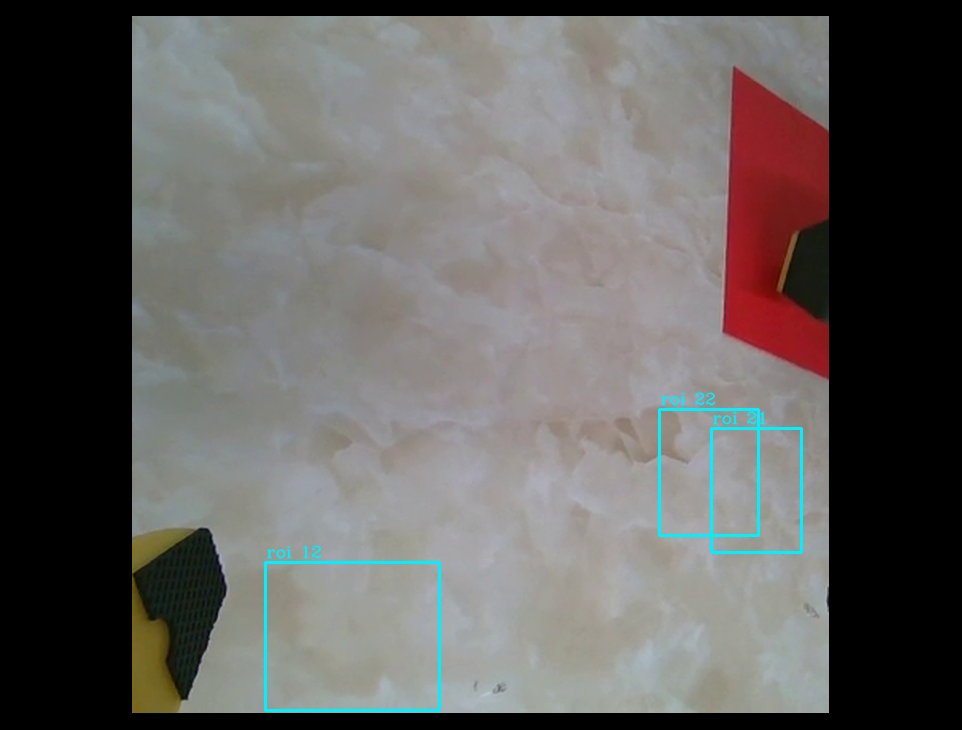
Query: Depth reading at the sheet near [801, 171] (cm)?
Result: 42.0 centimeters
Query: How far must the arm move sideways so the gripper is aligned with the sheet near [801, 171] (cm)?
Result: Right: 18.6 centimeters
